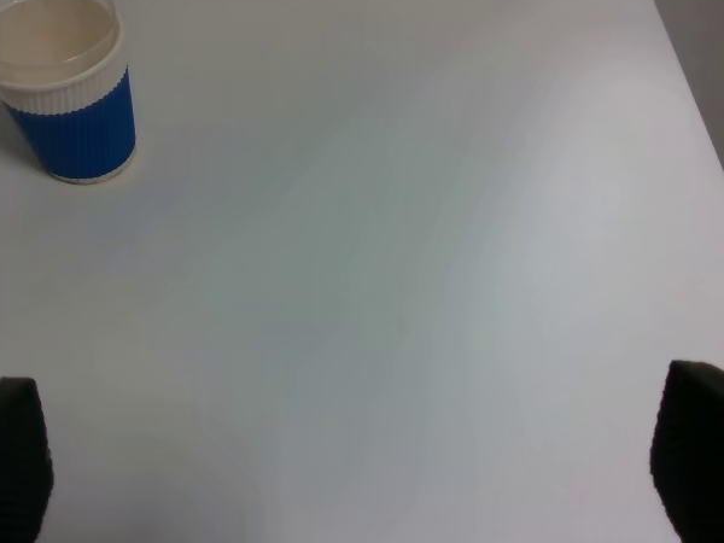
up-down alignment to the ridged blue-banded cup, tool frame: 0.034 metres up
the ridged blue-banded cup depth estimate: 0.384 metres
the ridged blue-banded cup left/right of gripper: left
